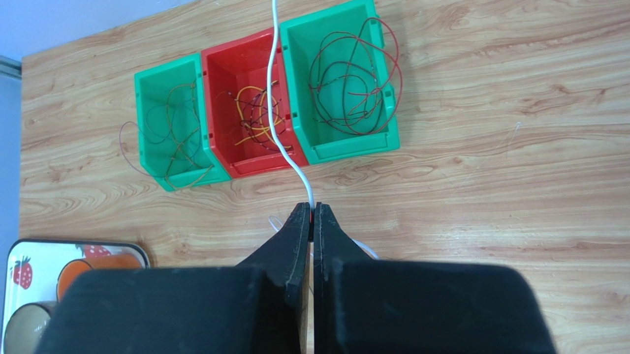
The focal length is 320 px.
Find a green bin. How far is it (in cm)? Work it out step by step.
Position in the image: (169, 84)
Opposite edges: (159, 66), (189, 186)
Span in the image = √((189 - 159)² + (186 - 66)²) = 124 px
Real span ≈ 18.2 cm
Depth = focal length · real span / span in the image = 320 · 18.2 / 124 = 47.0 cm
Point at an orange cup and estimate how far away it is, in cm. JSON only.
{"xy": [123, 261], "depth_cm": 51.7}
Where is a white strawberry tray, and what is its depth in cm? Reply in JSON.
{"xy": [40, 257], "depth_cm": 61.7}
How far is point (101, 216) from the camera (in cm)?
58.2
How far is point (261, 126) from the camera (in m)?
0.487
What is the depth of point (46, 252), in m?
0.612
